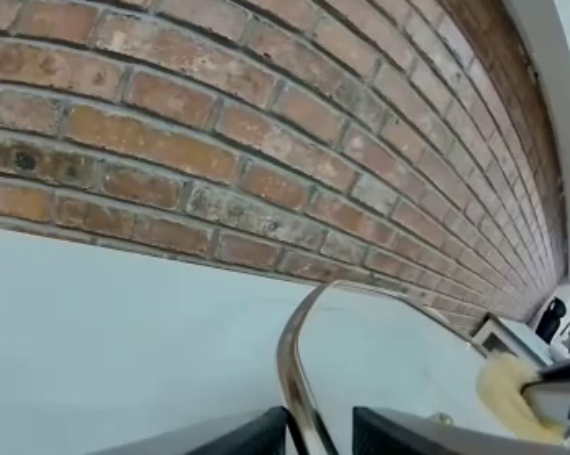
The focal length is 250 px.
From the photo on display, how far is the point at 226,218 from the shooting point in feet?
1.28

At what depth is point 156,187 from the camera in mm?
338

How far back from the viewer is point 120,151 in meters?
0.31

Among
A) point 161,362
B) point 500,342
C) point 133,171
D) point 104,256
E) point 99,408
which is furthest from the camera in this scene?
point 500,342

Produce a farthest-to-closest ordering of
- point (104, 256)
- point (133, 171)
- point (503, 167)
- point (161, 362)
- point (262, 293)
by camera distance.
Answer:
1. point (503, 167)
2. point (133, 171)
3. point (262, 293)
4. point (104, 256)
5. point (161, 362)

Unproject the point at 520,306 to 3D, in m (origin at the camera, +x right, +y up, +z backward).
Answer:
(1.711, -0.489, -1.275)

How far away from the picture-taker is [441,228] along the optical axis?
22.66 inches

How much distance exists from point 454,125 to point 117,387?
2.145 feet

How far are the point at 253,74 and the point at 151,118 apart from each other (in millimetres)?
141

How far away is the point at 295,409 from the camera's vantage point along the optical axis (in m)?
0.08

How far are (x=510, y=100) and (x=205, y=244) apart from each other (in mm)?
782

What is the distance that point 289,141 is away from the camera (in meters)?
0.38

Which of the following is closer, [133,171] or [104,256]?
[104,256]

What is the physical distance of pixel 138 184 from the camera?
0.33 metres

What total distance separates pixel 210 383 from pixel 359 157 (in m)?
0.40

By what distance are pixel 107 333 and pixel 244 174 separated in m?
0.28

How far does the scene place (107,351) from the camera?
138 mm

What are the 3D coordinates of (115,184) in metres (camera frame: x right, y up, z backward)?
(-0.229, 0.067, -0.317)

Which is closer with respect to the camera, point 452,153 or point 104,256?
point 104,256

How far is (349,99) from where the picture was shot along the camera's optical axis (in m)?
0.38

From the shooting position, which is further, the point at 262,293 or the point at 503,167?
the point at 503,167

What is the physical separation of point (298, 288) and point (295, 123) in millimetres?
240

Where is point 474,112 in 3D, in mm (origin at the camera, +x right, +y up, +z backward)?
(405, 282, -460)
